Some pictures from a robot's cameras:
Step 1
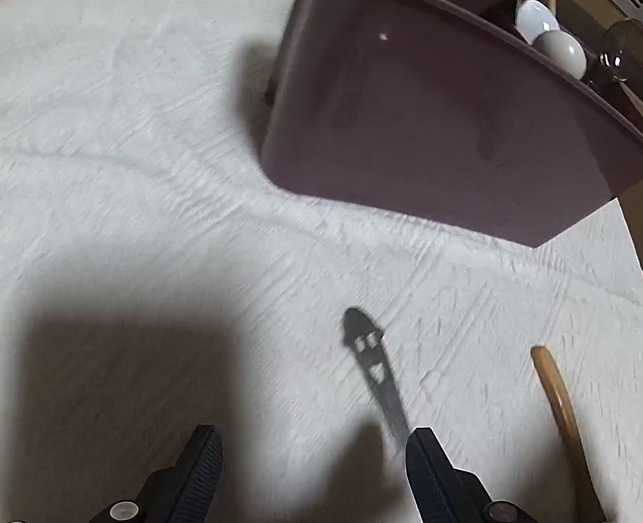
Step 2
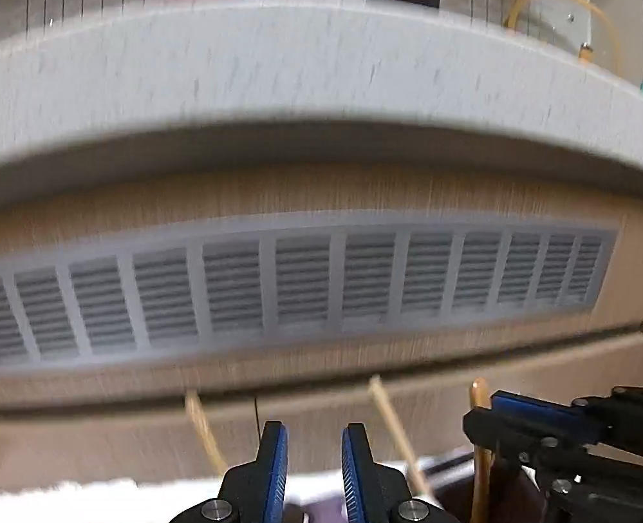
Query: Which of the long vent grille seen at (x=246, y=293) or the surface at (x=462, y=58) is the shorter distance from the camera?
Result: The surface at (x=462, y=58).
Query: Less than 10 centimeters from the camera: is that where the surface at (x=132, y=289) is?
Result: No.
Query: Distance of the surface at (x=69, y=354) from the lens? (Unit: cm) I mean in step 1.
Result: 11.3 centimeters.
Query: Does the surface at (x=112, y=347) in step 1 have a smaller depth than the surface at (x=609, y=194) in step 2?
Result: Yes.
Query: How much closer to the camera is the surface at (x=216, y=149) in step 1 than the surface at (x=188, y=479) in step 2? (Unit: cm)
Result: 9.5 centimeters.
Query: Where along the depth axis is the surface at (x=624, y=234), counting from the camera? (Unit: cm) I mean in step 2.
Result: 26.5 centimeters.
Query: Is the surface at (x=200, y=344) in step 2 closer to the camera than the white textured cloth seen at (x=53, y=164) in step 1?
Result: No.
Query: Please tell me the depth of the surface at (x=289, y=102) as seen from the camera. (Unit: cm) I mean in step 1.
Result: 13.5 centimeters.
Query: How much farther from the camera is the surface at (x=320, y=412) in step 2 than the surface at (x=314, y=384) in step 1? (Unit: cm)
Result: 12.7 centimeters.
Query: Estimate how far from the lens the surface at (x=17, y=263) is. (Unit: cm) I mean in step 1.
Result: 11.9 centimeters.
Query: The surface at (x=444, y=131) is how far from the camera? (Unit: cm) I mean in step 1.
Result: 13.7 centimeters.
